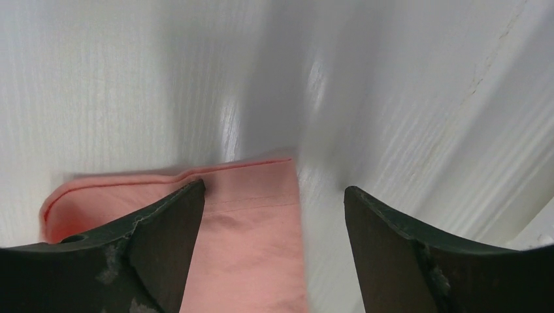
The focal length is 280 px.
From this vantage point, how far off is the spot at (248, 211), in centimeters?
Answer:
15.7 cm
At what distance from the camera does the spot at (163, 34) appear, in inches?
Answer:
4.4 in
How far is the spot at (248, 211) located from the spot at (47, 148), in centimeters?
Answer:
10.3 cm
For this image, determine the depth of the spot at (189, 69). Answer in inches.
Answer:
4.7 in
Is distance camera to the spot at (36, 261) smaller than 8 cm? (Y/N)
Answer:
Y
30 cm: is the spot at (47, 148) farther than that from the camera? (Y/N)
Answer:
N
